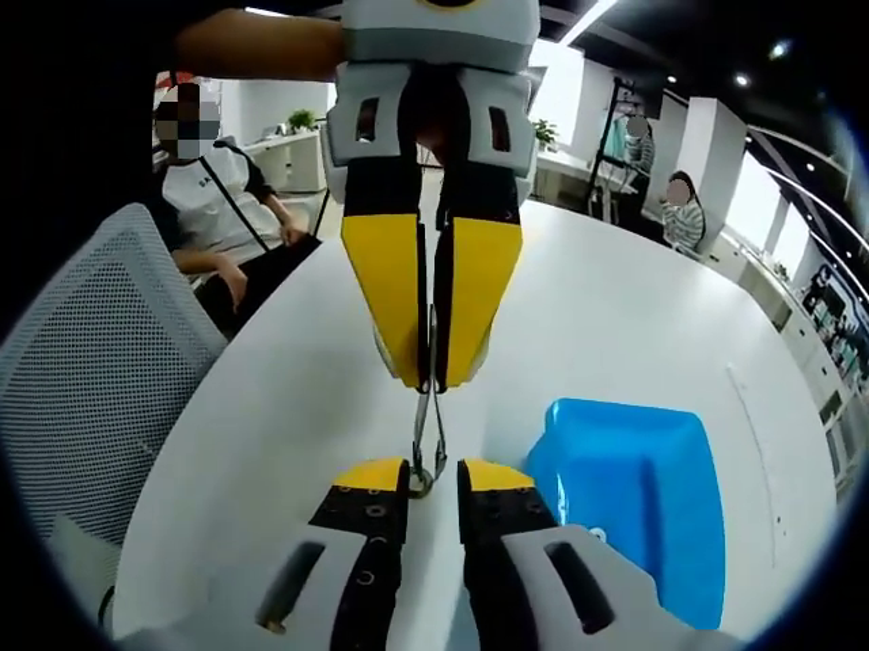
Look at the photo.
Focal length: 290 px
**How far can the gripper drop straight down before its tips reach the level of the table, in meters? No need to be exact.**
The tips are 0.03 metres up.

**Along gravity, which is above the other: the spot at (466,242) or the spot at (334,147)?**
It's the spot at (334,147).

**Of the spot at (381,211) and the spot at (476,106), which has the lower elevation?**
The spot at (381,211) is lower.

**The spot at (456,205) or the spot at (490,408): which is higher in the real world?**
It's the spot at (456,205).

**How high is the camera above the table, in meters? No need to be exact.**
It's 0.16 metres up.

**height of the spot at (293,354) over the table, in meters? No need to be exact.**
It's 0.00 metres up.

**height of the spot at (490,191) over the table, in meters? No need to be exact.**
Its height is 0.14 metres.

